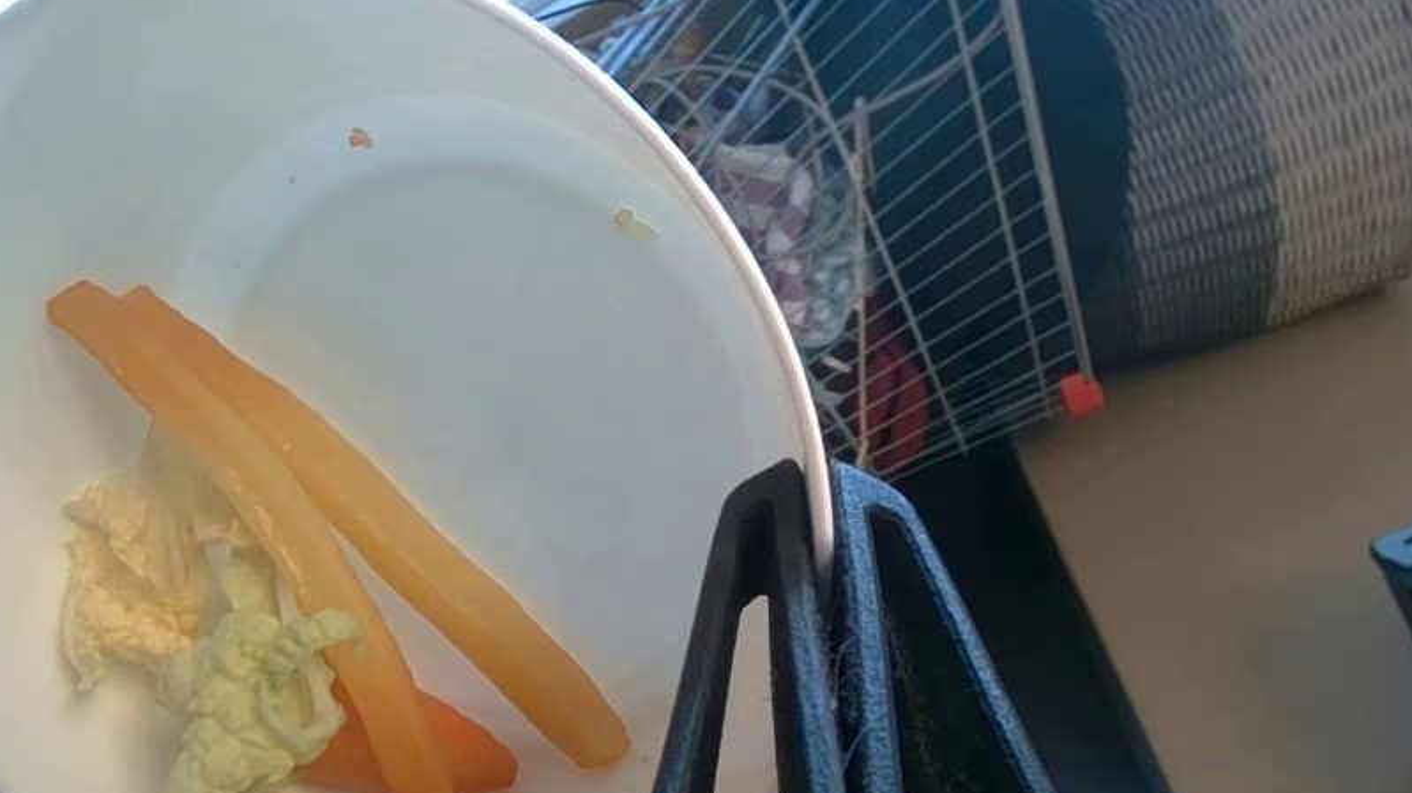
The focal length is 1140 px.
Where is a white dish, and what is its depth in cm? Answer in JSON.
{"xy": [536, 345], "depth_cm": 15.5}
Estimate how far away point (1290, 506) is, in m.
0.90
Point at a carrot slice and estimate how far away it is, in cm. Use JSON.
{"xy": [89, 313], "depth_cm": 15.1}
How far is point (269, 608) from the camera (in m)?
0.16
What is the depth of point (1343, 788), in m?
0.74
